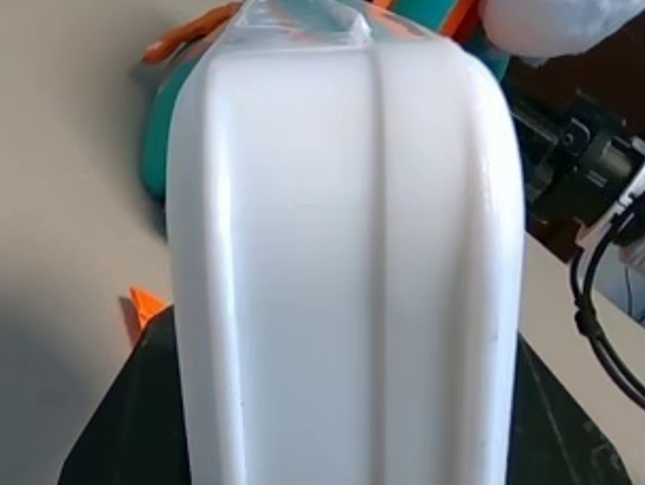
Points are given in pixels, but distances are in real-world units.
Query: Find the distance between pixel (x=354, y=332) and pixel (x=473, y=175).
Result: 1.6 cm
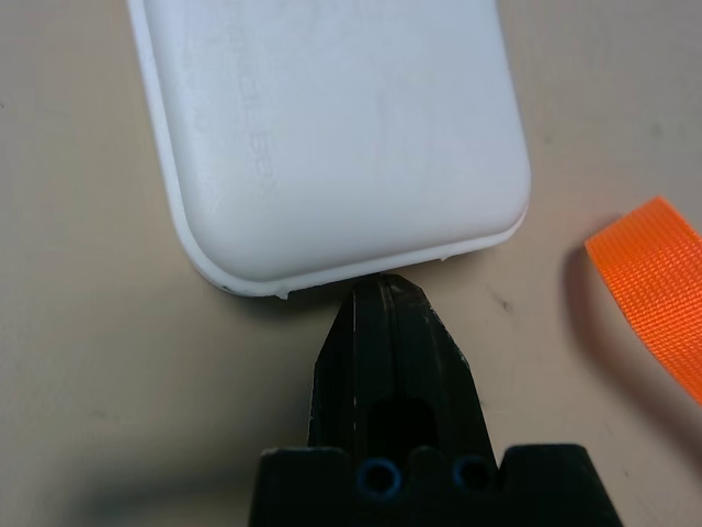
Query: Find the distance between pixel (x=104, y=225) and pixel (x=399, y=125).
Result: 7.3 cm
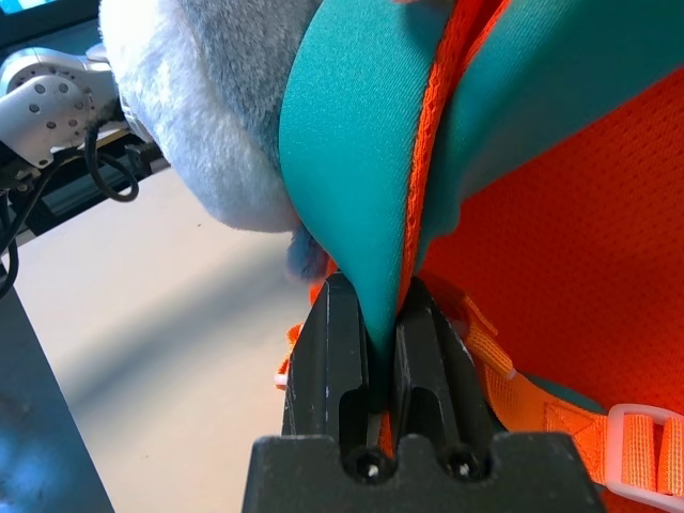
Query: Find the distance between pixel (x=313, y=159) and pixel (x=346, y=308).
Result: 3.6 cm
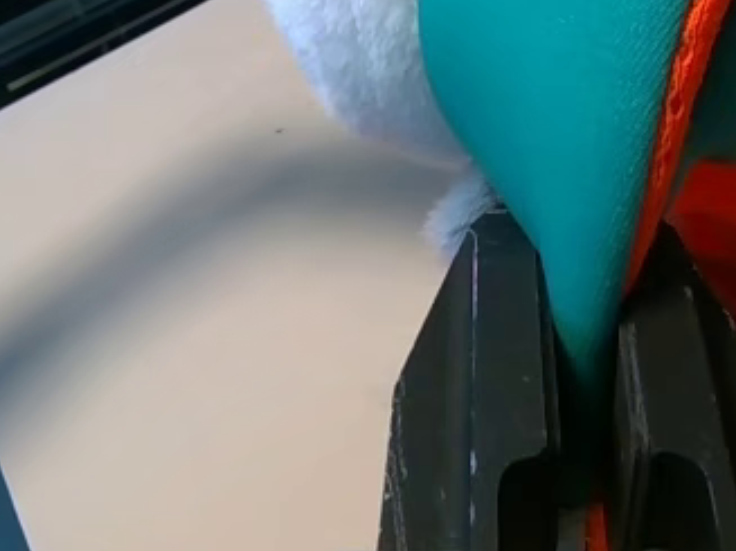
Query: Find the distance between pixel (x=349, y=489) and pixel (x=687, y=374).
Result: 23.3 cm
